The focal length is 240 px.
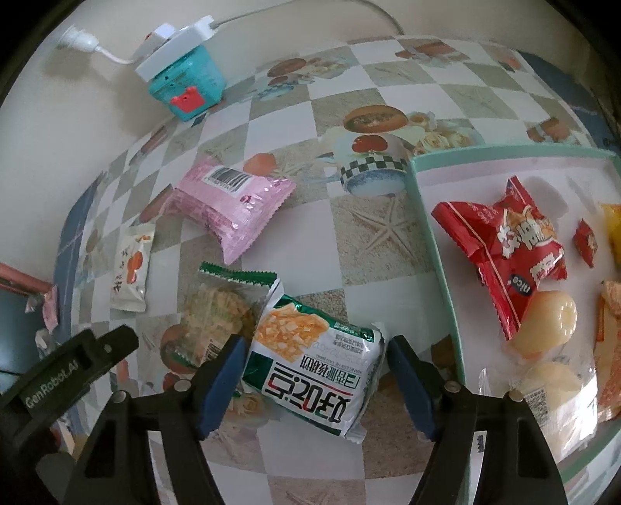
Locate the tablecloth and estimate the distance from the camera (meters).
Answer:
(349, 241), 0.143 meters

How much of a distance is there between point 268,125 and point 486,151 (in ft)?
0.606

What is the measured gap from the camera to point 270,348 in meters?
0.111

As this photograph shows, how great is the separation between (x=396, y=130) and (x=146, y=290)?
257 mm

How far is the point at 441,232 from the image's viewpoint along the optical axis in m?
0.124

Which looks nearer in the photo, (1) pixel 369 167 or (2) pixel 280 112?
(1) pixel 369 167

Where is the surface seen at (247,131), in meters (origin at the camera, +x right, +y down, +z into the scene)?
(-0.066, -0.139, 0.198)

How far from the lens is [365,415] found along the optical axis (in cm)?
11.5

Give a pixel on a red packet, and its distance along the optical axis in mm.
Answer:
(503, 245), 81 mm

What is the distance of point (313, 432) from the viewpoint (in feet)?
0.390

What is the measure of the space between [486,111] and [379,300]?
20.2cm

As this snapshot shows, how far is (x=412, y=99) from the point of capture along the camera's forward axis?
15.9cm

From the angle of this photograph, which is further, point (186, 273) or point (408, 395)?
point (186, 273)

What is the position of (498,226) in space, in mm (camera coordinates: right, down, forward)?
(83, -21, 83)

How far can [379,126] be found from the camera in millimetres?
158

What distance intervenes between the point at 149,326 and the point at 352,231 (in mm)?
188

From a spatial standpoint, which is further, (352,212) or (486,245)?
(352,212)

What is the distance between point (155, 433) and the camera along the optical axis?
5.77 inches

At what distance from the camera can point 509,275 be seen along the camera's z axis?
8.0 centimetres

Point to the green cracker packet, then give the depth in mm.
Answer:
(310, 365), 105 mm

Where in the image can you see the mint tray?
(434, 233)

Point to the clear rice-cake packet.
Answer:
(216,310)
